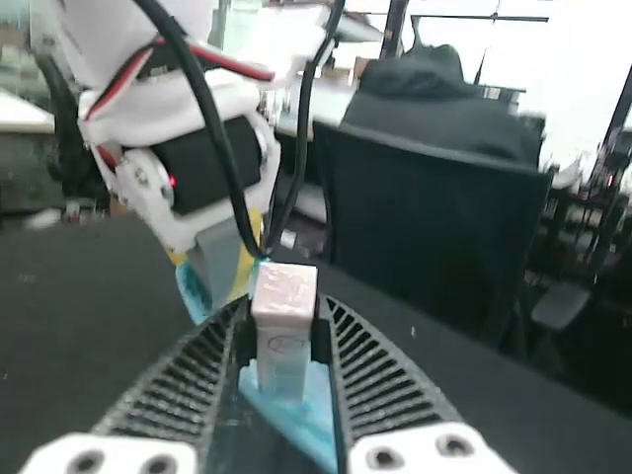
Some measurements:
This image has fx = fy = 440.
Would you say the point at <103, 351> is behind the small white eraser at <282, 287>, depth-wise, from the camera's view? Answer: Yes.
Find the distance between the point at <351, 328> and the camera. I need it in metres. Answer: Around 0.112 m.
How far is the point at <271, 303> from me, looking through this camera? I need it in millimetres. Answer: The camera is 121 mm from the point at <271, 303>.
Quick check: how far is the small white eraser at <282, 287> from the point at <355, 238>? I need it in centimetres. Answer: 71.5 cm or so.
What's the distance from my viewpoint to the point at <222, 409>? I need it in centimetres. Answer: Close to 9.0 cm.
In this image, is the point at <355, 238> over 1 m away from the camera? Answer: No.
